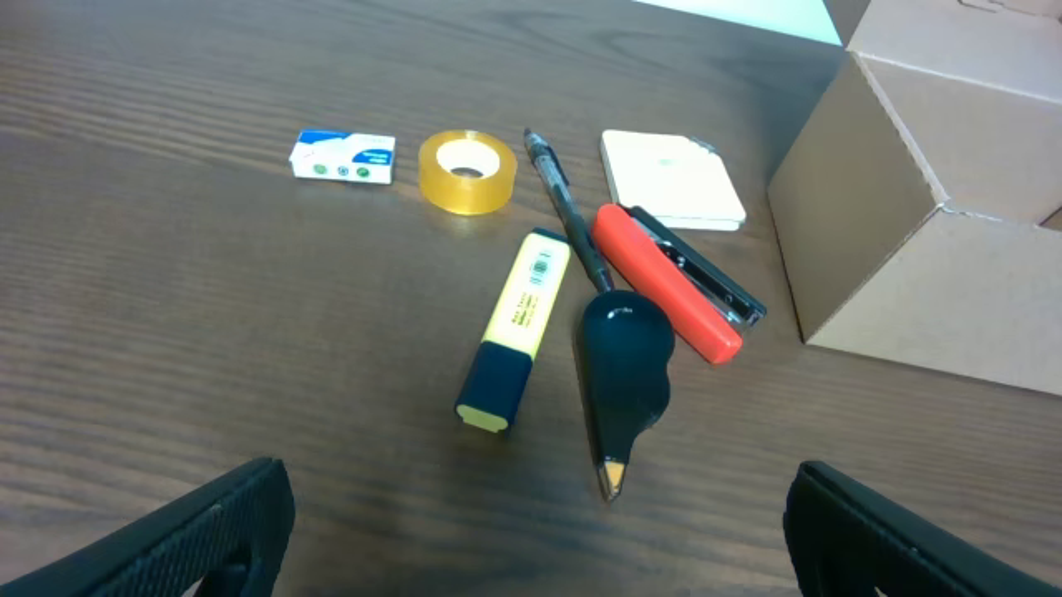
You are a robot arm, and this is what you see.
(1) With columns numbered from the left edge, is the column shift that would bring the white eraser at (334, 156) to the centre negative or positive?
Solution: positive
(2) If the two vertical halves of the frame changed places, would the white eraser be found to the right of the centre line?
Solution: yes
